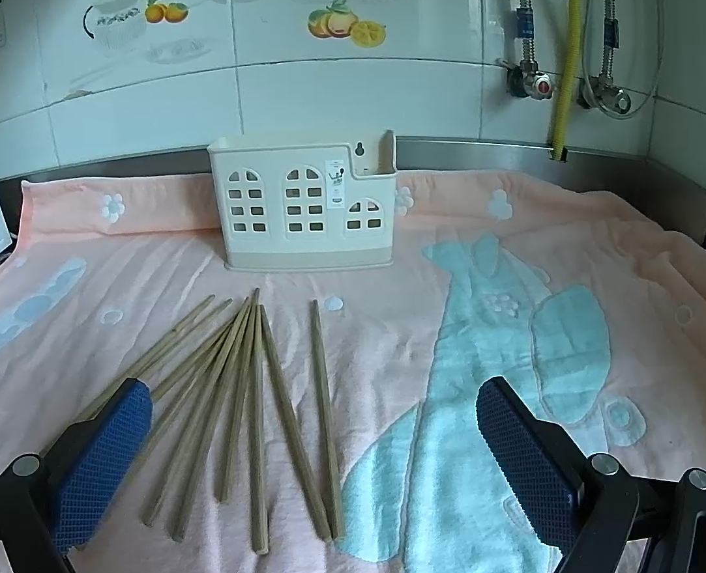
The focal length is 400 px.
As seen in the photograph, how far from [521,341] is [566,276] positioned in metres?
0.15

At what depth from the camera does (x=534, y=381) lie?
294 mm

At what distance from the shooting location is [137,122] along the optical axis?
0.49m

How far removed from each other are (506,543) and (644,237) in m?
0.44

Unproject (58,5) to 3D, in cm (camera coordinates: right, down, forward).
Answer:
(-42.7, -42.2, 36.4)

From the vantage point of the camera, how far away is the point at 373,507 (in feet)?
0.70

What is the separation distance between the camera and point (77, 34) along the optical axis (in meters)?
0.40

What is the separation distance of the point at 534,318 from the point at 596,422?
0.13 metres

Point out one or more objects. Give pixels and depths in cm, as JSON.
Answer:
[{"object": "pink towel", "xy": [441, 346], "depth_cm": 33.7}, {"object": "cream cutlery caddy", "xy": [305, 210], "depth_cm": 40.7}]

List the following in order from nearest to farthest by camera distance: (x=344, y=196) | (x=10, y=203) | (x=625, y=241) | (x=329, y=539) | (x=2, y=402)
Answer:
1. (x=329, y=539)
2. (x=2, y=402)
3. (x=344, y=196)
4. (x=625, y=241)
5. (x=10, y=203)

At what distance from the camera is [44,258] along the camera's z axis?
0.47 meters

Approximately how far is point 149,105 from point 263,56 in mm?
180

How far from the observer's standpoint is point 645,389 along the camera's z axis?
27.1cm

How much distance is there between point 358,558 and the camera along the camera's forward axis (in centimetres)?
18.5

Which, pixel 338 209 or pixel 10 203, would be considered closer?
pixel 338 209

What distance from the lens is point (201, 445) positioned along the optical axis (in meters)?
0.24

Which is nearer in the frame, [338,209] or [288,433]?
[288,433]

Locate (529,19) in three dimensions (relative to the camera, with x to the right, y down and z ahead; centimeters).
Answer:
(23.7, -33.3, 39.2)
